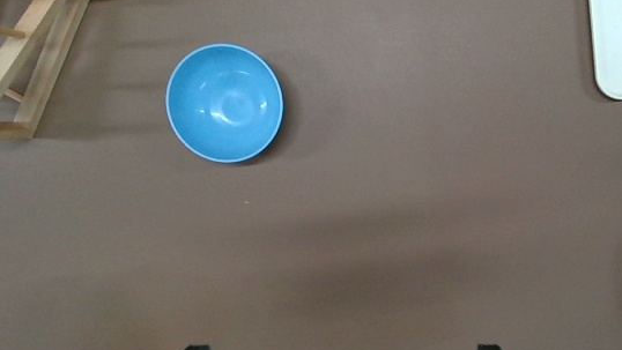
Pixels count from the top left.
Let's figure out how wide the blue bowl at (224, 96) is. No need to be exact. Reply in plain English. About 134 mm, judging by the image.
